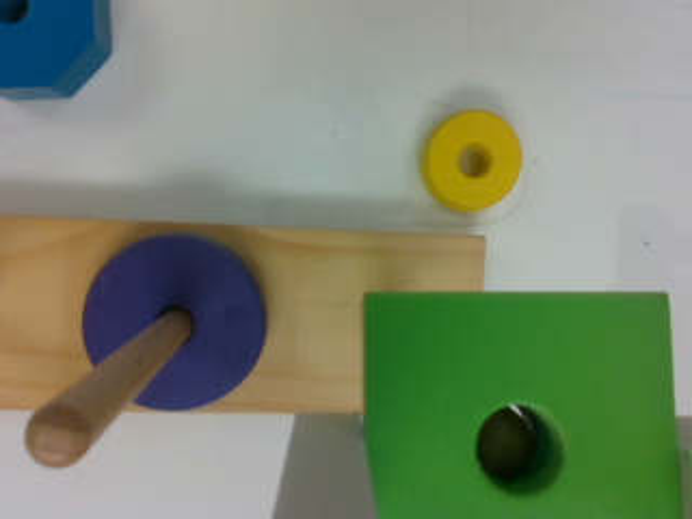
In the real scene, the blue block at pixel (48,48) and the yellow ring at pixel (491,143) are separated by 7.8 in, point to point.
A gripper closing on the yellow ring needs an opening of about 1.8 in.
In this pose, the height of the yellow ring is 0.7 in.
